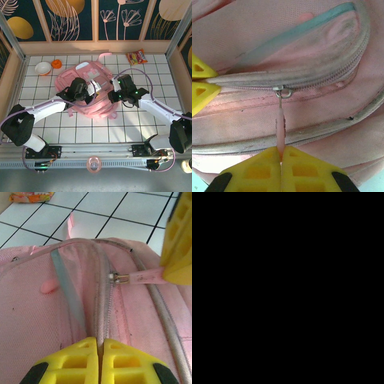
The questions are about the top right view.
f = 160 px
deeper of point [284, 84] and point [222, 136]: Point [222, 136].
camera-to-point [318, 97] distance: 125 millimeters.
point [289, 113] depth: 124 millimeters.
point [340, 61] observed depth: 110 millimeters.
